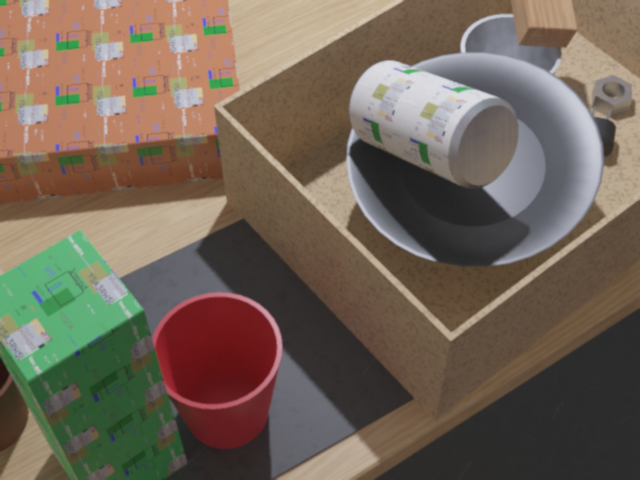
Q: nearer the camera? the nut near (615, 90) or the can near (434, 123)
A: can
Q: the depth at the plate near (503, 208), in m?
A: 0.791
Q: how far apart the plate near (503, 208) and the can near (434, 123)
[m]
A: 0.111
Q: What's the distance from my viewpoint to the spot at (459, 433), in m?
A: 1.759
